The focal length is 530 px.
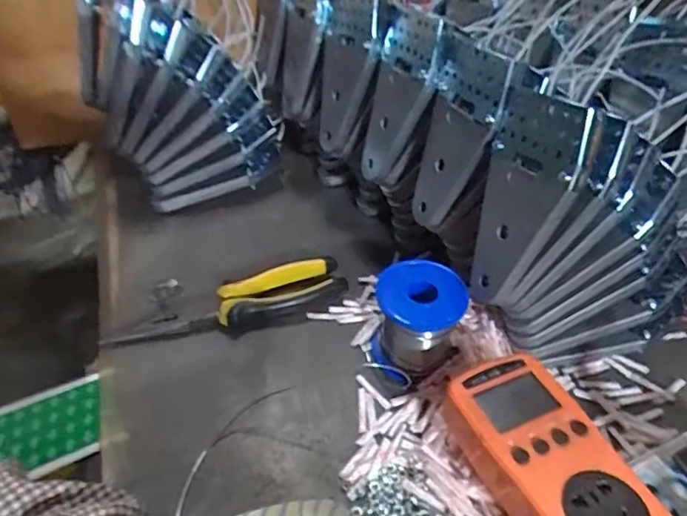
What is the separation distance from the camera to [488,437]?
28.3 centimetres

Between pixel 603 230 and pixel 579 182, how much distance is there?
0.054 meters

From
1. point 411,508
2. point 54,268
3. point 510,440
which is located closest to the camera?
point 510,440

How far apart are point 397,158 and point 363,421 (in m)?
0.198

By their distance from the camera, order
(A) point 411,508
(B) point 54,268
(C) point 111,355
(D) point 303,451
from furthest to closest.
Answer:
(B) point 54,268
(C) point 111,355
(D) point 303,451
(A) point 411,508

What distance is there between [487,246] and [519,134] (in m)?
0.072

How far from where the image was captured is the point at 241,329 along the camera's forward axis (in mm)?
411

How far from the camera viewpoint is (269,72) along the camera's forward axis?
20.41 inches

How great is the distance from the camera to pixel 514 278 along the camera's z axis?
0.329 metres

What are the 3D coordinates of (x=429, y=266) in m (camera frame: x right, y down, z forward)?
(0.062, 0.006, 0.380)

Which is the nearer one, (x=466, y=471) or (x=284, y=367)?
(x=466, y=471)

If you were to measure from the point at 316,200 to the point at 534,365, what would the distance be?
31.0 cm

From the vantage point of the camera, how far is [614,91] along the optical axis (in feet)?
1.363

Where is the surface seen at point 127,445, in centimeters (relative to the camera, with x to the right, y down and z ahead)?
(-14.0, 12.1, 34.2)

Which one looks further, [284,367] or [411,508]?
[284,367]

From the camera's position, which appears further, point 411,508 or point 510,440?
point 411,508

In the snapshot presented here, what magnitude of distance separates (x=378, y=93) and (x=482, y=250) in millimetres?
153

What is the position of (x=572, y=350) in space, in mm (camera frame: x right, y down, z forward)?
(167, 67, 384)

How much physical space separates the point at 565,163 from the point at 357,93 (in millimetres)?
199

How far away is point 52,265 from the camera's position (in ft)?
3.541

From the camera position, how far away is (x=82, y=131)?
58.9cm

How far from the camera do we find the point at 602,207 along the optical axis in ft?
1.005

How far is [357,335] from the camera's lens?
0.408 meters
